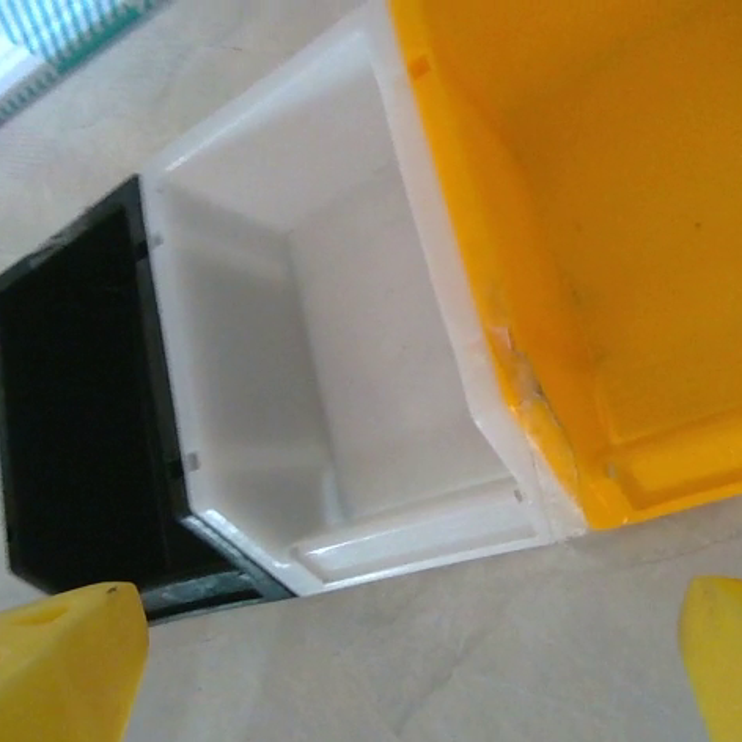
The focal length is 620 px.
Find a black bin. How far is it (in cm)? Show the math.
Location: (77, 425)
Endpoints: (30, 253), (165, 619)
Size in the image = sqrt((165 - 30)^2 + (619 - 253)^2) = 390 px
True size: about 18.1 cm
Depth = focal length * true size / size in the image = 620 * 18.1 / 390 = 28.8 cm
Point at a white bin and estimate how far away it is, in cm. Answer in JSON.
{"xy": [313, 346], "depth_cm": 29.4}
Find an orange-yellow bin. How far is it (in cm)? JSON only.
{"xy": [659, 236], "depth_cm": 22.0}
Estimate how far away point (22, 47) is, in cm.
42.7
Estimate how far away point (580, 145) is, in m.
0.236
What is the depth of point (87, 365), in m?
0.309
